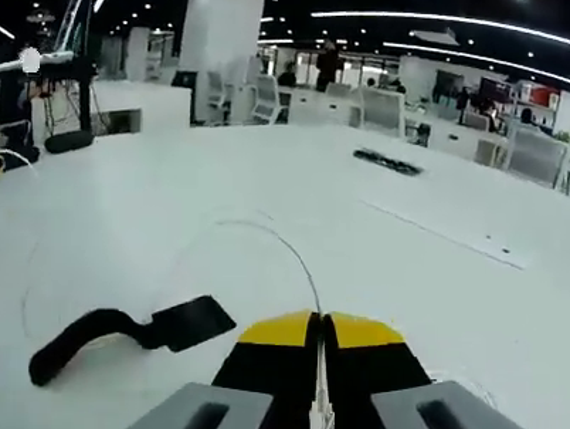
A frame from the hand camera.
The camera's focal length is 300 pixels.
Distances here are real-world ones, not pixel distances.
Euclidean distance pixel (183, 340) to pixel (528, 2) = 182.9 in
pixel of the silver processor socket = no silver processor socket in view
